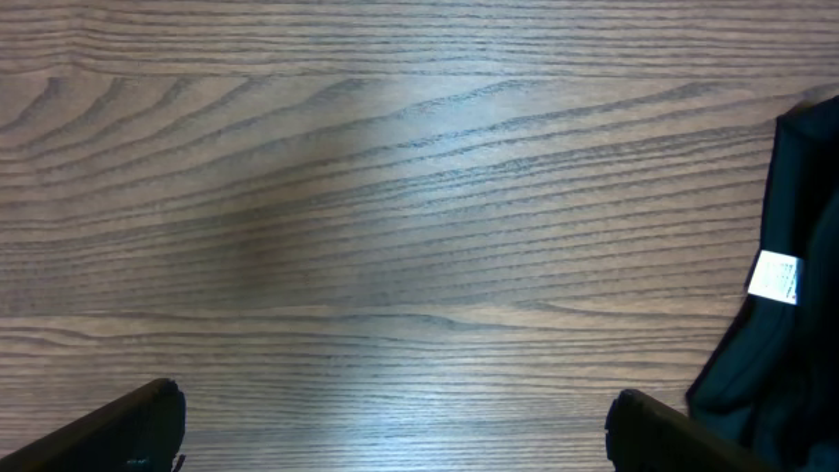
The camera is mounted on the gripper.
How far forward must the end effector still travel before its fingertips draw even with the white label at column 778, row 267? About 156 mm
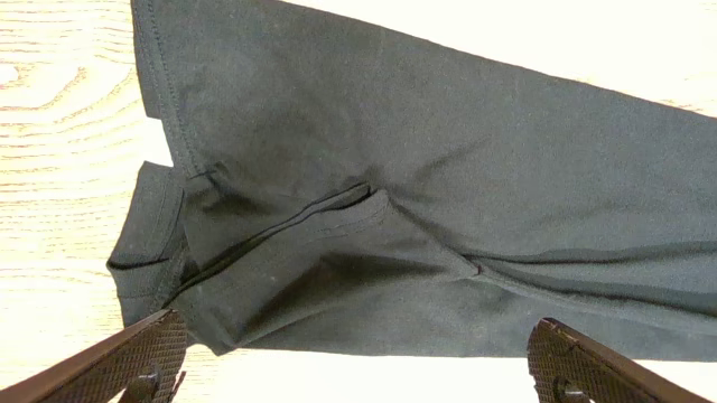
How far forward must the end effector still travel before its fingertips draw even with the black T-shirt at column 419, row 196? About 151 mm
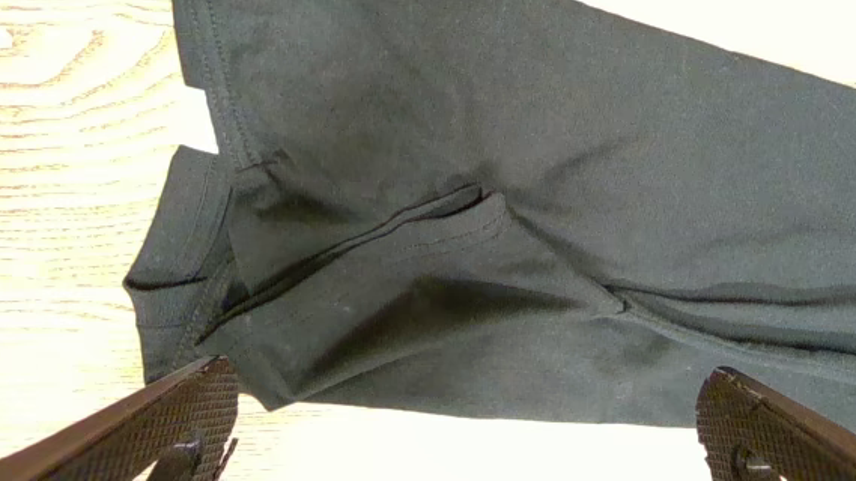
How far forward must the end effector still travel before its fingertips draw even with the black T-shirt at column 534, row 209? About 151 mm
